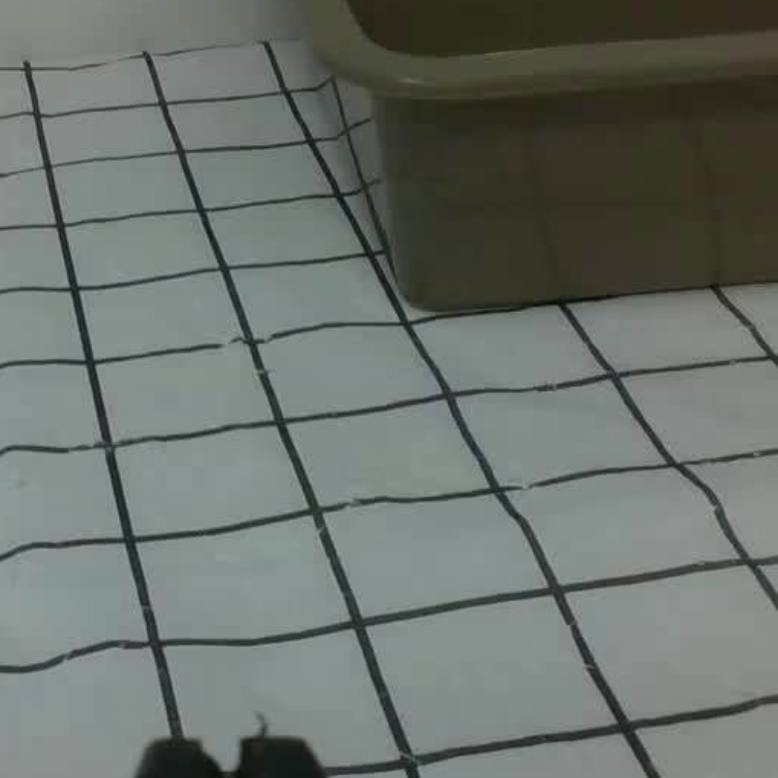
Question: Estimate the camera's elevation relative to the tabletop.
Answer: 24cm.

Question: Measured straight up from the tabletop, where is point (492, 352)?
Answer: 0cm.

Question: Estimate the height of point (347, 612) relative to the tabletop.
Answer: 0cm.

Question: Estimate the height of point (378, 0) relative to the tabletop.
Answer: 3cm.

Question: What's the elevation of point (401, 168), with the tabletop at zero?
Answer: 5cm.

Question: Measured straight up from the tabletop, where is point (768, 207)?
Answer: 3cm.

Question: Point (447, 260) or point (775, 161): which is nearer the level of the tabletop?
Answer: Point (447, 260).

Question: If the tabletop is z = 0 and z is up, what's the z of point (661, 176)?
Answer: 5cm.

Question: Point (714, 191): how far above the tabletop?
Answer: 4cm.

